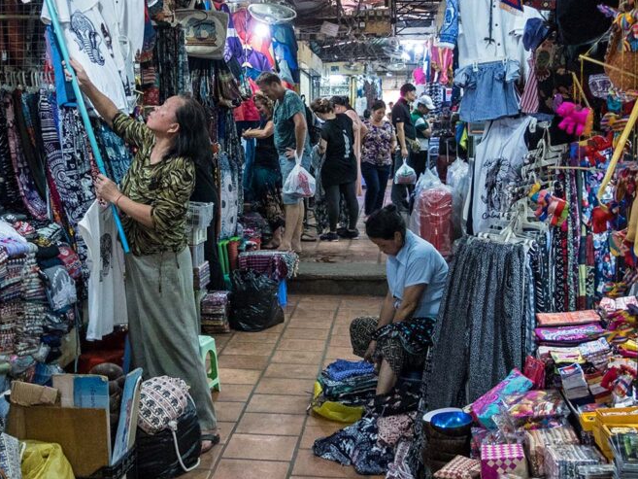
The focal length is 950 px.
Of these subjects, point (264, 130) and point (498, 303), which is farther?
point (264, 130)

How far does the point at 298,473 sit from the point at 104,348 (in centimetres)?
156

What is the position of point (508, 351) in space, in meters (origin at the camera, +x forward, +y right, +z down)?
(4.35, 0.85, 0.50)

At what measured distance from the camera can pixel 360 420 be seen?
4.92 m

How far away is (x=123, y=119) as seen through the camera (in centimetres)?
479

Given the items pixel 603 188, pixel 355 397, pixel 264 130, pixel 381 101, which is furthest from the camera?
pixel 381 101

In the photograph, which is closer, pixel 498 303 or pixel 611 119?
pixel 611 119

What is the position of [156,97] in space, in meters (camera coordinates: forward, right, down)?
(6.47, -1.12, -0.98)

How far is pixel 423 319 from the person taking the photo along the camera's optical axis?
5083 millimetres

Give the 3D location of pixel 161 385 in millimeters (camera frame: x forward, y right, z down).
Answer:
(4409, -737, 681)

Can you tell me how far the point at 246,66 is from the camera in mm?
11331

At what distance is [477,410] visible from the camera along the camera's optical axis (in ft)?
13.0

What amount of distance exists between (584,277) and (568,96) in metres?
0.82

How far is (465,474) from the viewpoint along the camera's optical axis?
3.70m

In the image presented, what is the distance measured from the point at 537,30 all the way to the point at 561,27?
3.84 feet

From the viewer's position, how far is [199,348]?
4.97m

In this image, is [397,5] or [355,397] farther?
[397,5]

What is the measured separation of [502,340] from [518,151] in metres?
1.82

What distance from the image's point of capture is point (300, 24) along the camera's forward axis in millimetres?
21974

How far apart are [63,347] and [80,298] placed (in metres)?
0.30

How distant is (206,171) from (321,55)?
2208cm

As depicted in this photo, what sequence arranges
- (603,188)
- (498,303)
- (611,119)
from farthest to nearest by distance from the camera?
1. (498,303)
2. (611,119)
3. (603,188)

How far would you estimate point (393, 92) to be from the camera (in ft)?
132
